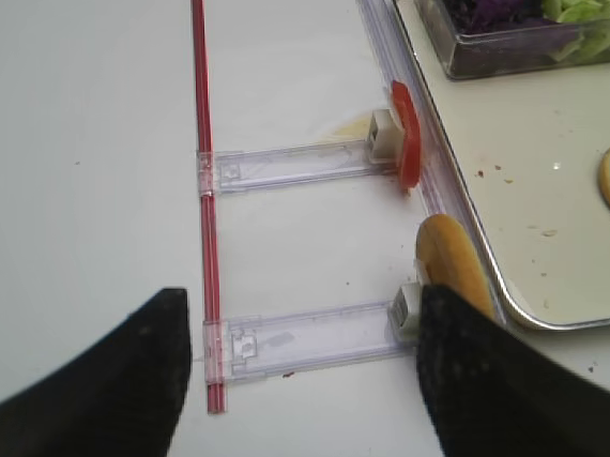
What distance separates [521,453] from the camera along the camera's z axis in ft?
0.237

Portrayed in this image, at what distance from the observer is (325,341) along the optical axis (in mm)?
337

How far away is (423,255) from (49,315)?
243 millimetres

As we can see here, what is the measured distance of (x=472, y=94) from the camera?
44.4 cm

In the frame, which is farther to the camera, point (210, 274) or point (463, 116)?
point (463, 116)

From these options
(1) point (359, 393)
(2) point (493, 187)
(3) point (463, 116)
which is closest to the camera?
(1) point (359, 393)

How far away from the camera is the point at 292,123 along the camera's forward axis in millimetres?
430

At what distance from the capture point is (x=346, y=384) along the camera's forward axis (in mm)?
323

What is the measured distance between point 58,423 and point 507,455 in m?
0.061

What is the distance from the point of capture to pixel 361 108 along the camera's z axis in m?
0.438

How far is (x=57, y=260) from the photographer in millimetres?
368

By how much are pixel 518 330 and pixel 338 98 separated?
0.230 m

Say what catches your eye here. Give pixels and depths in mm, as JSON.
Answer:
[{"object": "tomato slice", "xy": [408, 147], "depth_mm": 352}]

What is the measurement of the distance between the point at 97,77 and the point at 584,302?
42.3 cm

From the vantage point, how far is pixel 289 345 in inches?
13.21

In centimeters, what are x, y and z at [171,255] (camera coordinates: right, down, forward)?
(-9.3, 1.9, 36.9)

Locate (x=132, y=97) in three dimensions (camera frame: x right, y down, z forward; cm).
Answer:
(-14.9, -11.2, 44.6)

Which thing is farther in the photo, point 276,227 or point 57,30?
point 57,30
